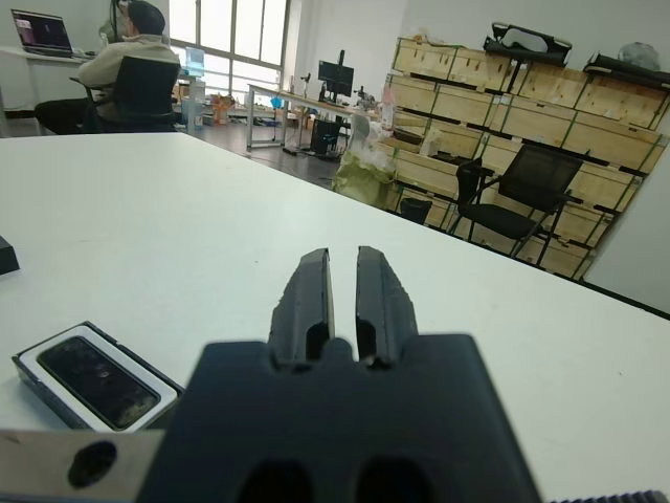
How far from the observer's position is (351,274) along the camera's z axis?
0.41m

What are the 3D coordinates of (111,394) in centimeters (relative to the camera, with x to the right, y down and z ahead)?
(-14.2, 7.6, 18.6)

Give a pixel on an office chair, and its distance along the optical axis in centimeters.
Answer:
[523,193], 225.0 centimeters

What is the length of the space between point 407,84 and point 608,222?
213.4cm

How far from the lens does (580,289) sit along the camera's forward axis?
21.27 inches

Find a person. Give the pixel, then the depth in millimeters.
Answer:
(109,65), 1823 millimeters

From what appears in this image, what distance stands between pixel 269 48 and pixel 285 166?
2666 millimetres

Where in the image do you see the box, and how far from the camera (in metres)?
(31, 362), 0.191 metres

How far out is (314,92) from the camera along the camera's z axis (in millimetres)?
4006

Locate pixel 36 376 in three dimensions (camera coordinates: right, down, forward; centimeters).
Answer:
(-19.0, 6.6, 18.5)

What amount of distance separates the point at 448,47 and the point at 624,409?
10.804 feet

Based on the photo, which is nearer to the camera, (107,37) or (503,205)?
(503,205)

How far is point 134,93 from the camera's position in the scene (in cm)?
195.4

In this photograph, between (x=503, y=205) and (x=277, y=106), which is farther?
(x=277, y=106)

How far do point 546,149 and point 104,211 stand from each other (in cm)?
258.4

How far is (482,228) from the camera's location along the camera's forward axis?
2.47 meters

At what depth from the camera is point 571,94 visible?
2275 millimetres

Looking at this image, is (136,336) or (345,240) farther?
(345,240)

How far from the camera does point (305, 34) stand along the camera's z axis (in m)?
4.39

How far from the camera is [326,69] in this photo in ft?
12.30
